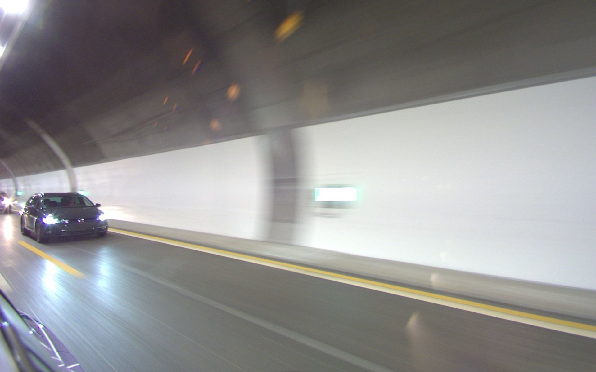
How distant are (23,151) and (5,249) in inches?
933

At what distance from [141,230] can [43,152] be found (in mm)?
18512

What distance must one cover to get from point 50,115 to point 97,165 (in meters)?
3.61

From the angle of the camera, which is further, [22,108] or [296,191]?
[22,108]

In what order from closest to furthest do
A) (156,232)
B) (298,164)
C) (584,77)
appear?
(584,77)
(298,164)
(156,232)

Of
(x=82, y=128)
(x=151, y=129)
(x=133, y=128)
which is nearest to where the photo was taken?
(x=151, y=129)

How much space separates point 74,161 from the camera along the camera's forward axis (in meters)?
20.1

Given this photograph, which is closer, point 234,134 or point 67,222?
point 234,134

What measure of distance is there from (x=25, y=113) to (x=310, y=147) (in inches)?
795

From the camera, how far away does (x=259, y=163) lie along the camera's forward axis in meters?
9.22

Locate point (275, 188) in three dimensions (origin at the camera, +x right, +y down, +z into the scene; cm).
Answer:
(-52, 9, 875)

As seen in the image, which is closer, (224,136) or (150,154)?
(224,136)

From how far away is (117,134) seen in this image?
569 inches

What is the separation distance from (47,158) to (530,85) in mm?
28929

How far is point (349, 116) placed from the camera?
6.96 m

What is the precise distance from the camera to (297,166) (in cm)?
830

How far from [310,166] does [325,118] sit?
1.27 m

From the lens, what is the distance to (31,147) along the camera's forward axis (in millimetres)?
23674

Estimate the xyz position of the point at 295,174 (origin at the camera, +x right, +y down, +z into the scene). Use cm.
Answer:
(7, -28, 834)

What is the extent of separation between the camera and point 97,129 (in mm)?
15450

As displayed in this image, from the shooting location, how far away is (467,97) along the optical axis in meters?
5.44

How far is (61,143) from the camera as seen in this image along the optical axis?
1965 cm

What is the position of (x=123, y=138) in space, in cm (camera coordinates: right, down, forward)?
(-782, -210, 1427)
